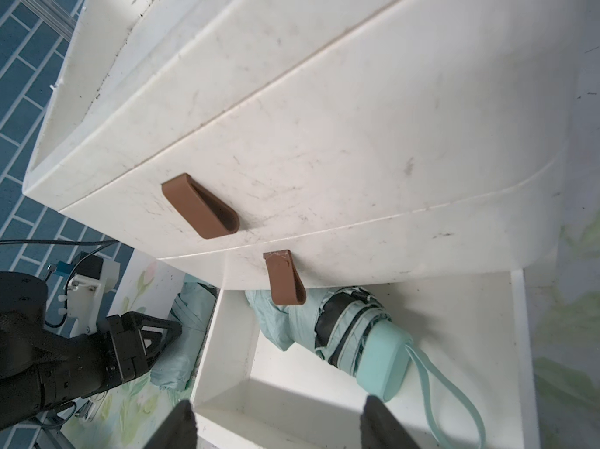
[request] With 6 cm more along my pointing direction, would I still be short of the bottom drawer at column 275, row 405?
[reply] yes
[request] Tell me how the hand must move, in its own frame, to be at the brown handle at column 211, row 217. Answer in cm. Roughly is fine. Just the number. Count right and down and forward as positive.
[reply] [-3, -3, 7]
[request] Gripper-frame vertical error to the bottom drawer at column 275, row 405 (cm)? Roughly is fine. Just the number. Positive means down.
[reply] 18
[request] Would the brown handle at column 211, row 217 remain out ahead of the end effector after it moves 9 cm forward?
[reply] no
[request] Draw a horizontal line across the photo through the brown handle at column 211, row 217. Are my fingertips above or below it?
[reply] below
